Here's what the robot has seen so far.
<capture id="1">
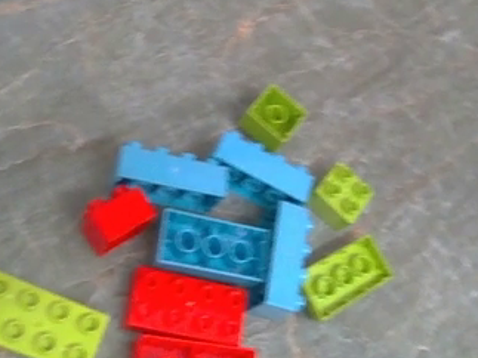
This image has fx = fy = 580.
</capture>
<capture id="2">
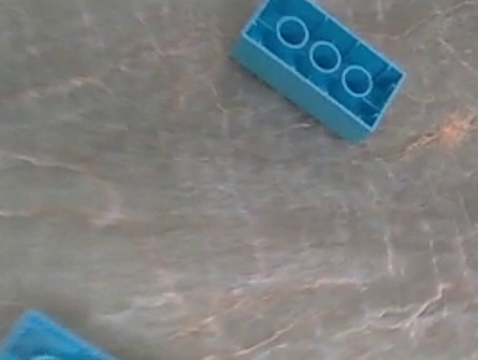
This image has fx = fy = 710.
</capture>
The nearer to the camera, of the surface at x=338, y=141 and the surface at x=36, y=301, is the surface at x=36, y=301.
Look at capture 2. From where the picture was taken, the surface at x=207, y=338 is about 266 millimeters away.
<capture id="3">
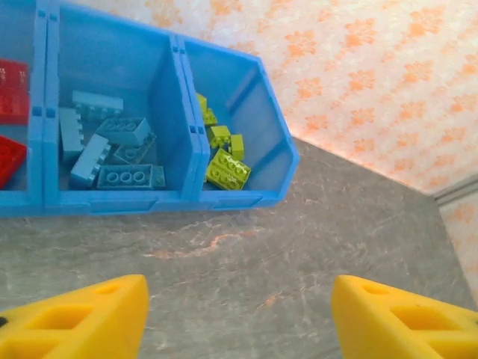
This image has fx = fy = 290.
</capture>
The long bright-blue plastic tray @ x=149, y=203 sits 341 millimeters from the camera.
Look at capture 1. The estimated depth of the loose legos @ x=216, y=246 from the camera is 339 millimeters.
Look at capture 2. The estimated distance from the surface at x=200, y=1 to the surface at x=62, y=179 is 95 millimeters.
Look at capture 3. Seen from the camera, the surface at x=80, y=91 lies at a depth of 421 millimeters.
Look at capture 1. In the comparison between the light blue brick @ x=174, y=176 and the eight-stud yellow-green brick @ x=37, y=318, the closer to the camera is the eight-stud yellow-green brick.
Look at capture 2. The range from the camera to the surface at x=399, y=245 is 297 millimeters.
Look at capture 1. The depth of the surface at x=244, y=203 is 375 millimeters.
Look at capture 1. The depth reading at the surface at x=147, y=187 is 332 millimeters.
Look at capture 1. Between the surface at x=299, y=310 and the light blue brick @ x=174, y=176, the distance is 115 millimeters.
